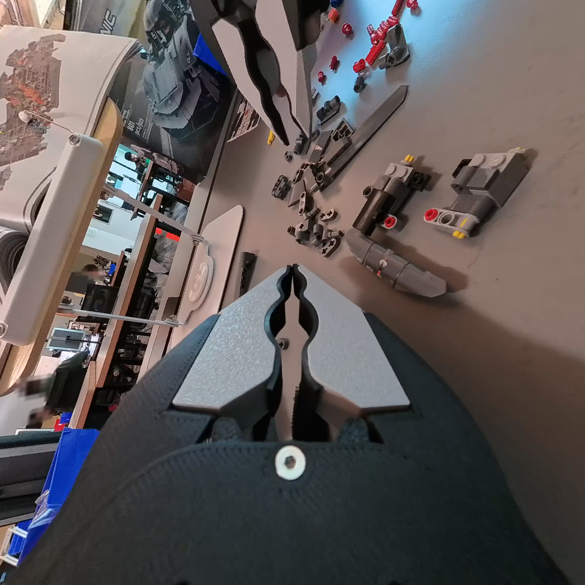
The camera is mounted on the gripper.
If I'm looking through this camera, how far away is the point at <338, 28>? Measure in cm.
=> 26.4
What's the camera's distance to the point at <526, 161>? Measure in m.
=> 0.102
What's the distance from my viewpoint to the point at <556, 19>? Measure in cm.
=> 10.8
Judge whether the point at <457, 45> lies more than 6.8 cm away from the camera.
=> Yes
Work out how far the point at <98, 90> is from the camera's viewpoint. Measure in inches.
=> 10.4
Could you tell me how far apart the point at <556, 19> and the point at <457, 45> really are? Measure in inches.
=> 1.8
